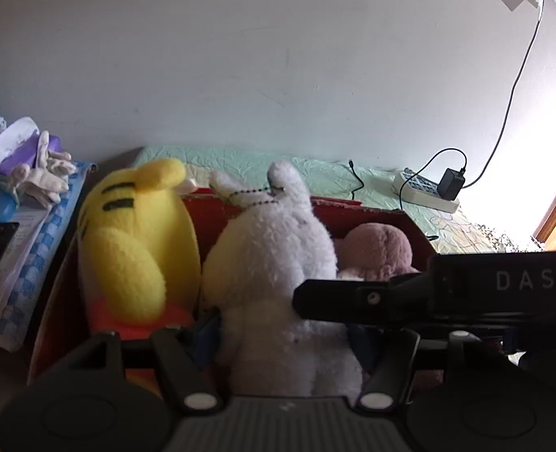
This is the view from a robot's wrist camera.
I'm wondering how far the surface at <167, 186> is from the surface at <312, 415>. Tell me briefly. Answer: distance from the surface at <312, 415> to the surface at <167, 186> is roughly 13.3 centimetres
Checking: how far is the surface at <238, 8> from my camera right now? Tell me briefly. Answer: The surface at <238, 8> appears at a camera distance of 45.7 centimetres.
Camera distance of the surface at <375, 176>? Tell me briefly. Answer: Measured from the camera, the surface at <375, 176> is 68.9 centimetres away.
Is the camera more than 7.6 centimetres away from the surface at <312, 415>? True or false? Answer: false
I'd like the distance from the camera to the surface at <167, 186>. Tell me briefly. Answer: From where the picture was taken, the surface at <167, 186> is about 15.2 centimetres away.
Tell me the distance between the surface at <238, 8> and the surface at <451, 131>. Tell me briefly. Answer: Between the surface at <238, 8> and the surface at <451, 131>, the distance is 61.9 centimetres.
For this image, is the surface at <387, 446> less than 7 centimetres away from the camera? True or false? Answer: true
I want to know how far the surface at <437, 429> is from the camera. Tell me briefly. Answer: From the lens, the surface at <437, 429> is about 4.3 centimetres away.
